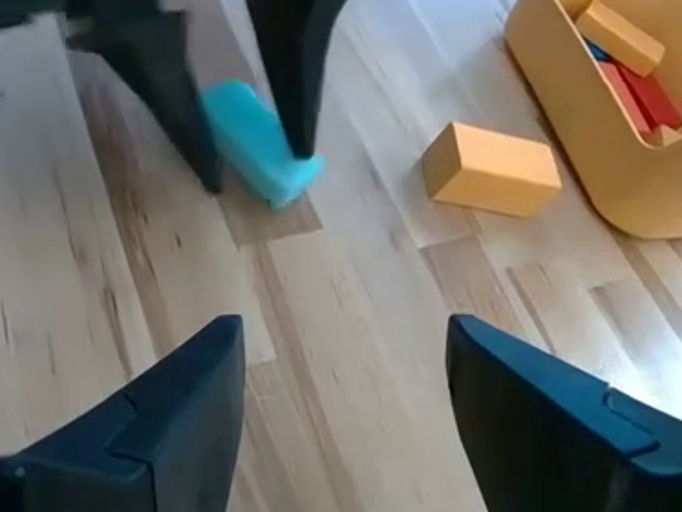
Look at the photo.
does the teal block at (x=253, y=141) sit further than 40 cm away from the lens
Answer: Nope
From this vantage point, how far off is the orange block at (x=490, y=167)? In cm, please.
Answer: The depth is 29.0 cm.
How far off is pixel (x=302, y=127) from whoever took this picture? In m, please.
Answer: It's roughly 0.247 m from the lens.
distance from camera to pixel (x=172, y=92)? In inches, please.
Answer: 8.1 in, roughly.
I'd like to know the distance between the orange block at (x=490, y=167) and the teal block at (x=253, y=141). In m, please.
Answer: Around 0.116 m, point to point.
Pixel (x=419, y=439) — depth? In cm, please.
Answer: Its depth is about 23.7 cm.
